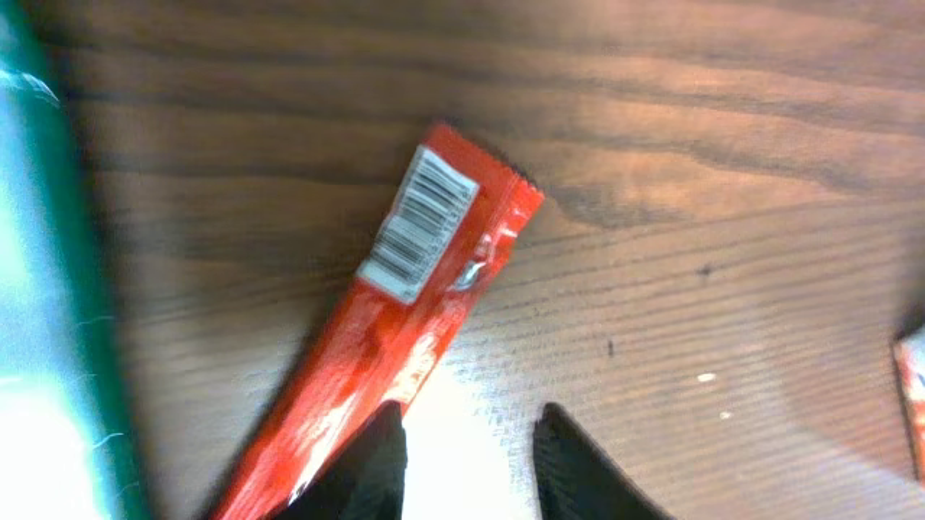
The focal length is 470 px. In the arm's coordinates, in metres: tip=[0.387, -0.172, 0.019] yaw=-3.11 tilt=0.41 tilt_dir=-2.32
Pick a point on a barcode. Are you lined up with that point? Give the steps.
Barcode: pixel (438, 192)
Where the gripper would land: (432, 376)
Offset right in the image: about 0.000 m
Offset up in the image: about 0.047 m
Image right, in the arm's axes = (cos(yaw), sin(yaw)) = (cos(-3.11), sin(-3.11)) = (-1.000, -0.032)
Image up, in the arm's axes = (-sin(yaw), cos(yaw)) = (0.032, -1.000)
Move = offset right * image right + offset up * image up = 0.000 * (-1.000, -0.032) + 0.047 * (0.032, -1.000) = (0.002, -0.047) m
New position = tip + move = (0.387, -0.172) + (0.002, -0.047) = (0.389, -0.219) m
Distance to move = sqrt(0.002^2 + (-0.047)^2) = 0.047 m
Lined up (within 0.02 m)? 0.047 >= 0.02, so no
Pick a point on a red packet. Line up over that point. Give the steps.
Red packet: pixel (464, 207)
Where the gripper would land: (432, 376)
Offset right in the image: about 0.006 m
Offset up in the image: about 0.044 m
Image right, in the arm's axes = (cos(yaw), sin(yaw)) = (cos(-3.11), sin(-3.11)) = (-1.000, -0.032)
Image up, in the arm's axes = (-sin(yaw), cos(yaw)) = (0.032, -1.000)
Move = offset right * image right + offset up * image up = 0.006 * (-1.000, -0.032) + 0.044 * (0.032, -1.000) = (-0.005, -0.044) m
New position = tip + move = (0.387, -0.172) + (-0.005, -0.044) = (0.382, -0.216) m
Distance to move = sqrt((-0.005)^2 + (-0.044)^2) = 0.044 m
Lined up before the move (within 0.02 m)? 0.044 >= 0.02, so no
